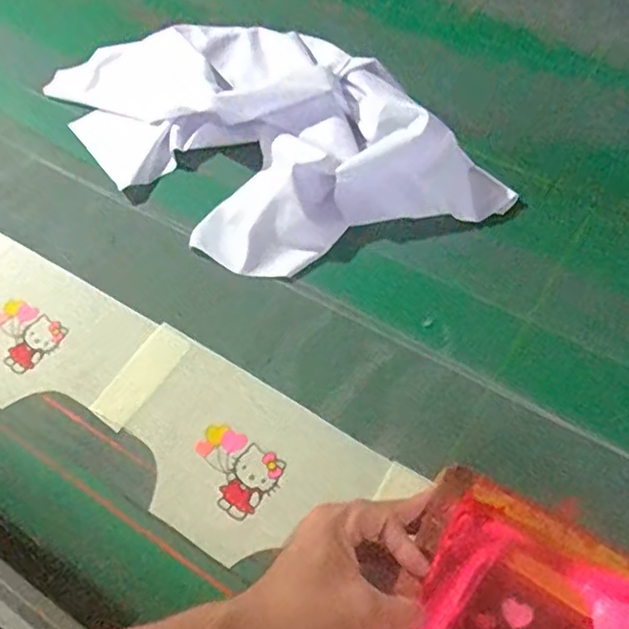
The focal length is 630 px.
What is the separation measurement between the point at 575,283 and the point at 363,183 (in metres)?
0.246

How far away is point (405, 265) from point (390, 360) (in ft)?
0.393

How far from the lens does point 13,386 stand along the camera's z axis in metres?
0.632

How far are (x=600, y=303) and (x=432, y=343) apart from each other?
0.183m

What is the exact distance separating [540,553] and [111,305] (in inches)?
18.63

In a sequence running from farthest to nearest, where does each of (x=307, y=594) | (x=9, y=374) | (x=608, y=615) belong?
(x=9, y=374) → (x=608, y=615) → (x=307, y=594)

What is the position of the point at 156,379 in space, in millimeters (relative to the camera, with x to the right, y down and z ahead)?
(-156, 64, 625)

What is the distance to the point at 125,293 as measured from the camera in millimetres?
678

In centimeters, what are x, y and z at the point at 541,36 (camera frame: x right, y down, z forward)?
(32.2, -39.5, 89.9)

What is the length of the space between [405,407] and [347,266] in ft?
0.582

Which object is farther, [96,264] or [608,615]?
[96,264]

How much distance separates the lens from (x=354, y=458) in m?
0.567

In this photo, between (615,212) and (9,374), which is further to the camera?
(615,212)

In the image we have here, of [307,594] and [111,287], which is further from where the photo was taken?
[111,287]

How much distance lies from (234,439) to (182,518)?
3.21 inches

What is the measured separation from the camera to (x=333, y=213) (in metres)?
0.698

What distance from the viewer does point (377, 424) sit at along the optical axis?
1.912 feet

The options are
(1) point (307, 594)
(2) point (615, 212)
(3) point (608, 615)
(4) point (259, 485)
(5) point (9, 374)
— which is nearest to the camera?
(1) point (307, 594)

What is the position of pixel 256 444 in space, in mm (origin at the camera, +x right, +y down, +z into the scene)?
(-53, 119, 579)

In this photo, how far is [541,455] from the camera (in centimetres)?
55.4

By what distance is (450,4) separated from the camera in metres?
0.904

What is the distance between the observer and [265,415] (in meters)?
0.594

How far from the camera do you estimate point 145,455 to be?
582 millimetres
